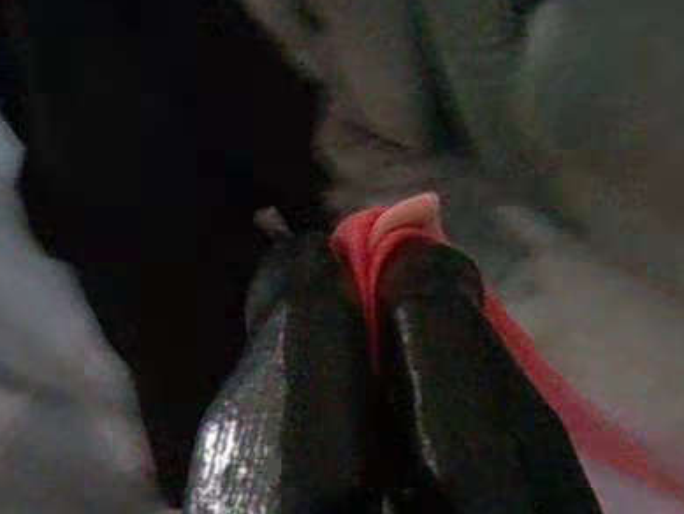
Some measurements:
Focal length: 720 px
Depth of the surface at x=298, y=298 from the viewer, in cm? Roughly 7.3 cm
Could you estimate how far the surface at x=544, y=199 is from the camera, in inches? Roughly 35.2 in
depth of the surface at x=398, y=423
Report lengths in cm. Roughly 6.5 cm
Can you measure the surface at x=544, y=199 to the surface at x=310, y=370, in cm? Roughly 87.1 cm
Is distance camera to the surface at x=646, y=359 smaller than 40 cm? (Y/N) N
